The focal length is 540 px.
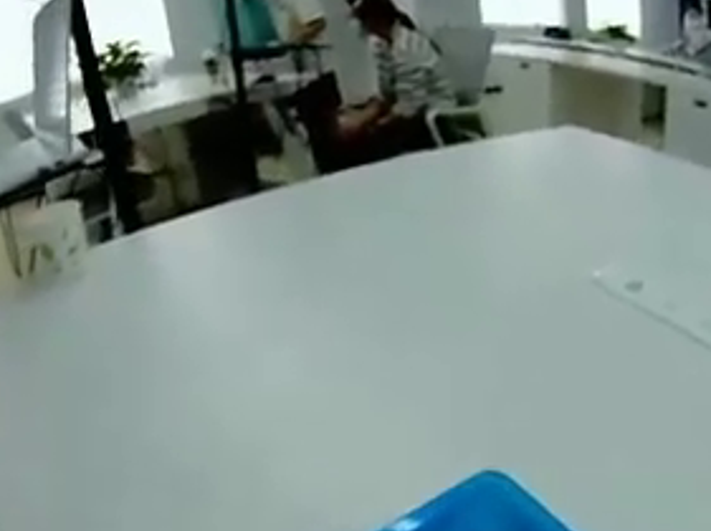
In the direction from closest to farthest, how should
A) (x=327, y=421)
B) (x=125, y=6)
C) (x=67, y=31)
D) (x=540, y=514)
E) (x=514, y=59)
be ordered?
(x=540, y=514)
(x=327, y=421)
(x=67, y=31)
(x=514, y=59)
(x=125, y=6)

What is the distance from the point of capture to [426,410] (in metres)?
0.335

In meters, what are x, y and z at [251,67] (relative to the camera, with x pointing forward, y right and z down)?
(2.130, -0.413, -0.854)

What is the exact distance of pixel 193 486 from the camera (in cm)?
28.2

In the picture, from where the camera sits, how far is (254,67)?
2135 millimetres

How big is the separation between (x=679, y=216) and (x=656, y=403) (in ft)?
1.352

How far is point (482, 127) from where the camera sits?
2.051 metres

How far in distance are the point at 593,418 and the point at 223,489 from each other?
0.784 feet

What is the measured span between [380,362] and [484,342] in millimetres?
84

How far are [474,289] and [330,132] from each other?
192.1 cm

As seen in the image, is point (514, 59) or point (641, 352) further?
point (514, 59)

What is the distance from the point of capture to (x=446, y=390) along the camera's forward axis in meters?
0.352

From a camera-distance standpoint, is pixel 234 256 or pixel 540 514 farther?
pixel 234 256

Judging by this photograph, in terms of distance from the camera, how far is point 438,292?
46.8 cm

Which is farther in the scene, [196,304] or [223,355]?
[196,304]

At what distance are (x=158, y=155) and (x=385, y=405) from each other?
267.7 cm

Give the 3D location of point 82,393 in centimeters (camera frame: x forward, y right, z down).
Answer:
(36.4, -21.0, 9.5)

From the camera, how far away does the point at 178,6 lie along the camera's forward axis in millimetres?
3687

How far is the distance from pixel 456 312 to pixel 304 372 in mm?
141

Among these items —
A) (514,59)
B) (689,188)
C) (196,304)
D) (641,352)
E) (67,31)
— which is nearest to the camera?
(641,352)

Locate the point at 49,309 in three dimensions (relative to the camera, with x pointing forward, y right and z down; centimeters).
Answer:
(49.0, -31.7, 3.8)

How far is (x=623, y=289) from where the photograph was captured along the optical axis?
46.0cm

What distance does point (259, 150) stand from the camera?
229.9 cm
